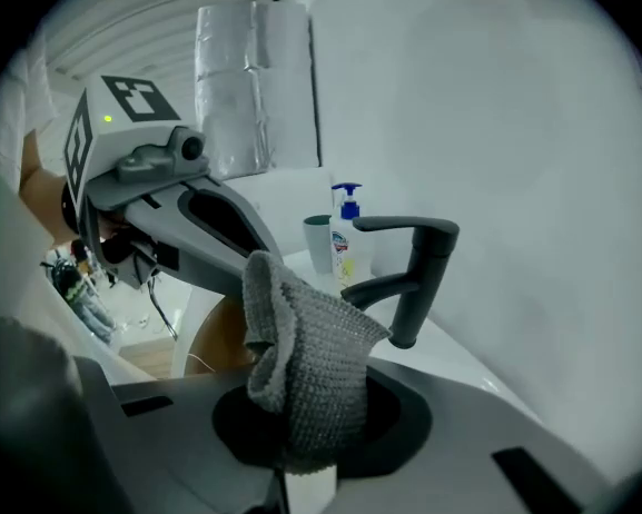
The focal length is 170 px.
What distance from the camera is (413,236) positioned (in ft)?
0.52

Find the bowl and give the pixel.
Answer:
[215, 339]

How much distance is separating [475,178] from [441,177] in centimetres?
5.3

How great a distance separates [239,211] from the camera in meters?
0.13

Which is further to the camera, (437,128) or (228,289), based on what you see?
(437,128)

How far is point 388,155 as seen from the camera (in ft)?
0.92

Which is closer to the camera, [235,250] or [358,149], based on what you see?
[235,250]

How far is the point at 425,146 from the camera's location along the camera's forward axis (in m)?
0.21

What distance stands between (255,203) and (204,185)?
363 millimetres

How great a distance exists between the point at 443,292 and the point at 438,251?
0.15 m

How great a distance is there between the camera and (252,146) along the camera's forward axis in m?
0.44

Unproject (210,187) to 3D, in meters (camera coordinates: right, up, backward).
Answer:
(-0.090, 0.057, -0.119)

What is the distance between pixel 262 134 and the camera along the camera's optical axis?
433 mm

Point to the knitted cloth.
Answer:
(305, 361)

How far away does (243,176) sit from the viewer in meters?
0.44

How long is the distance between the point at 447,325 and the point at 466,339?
41mm

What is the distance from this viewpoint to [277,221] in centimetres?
49.7

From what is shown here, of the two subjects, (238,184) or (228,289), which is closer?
(228,289)

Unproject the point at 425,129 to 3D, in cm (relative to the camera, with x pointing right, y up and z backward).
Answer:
(15.7, 19.8, -19.5)
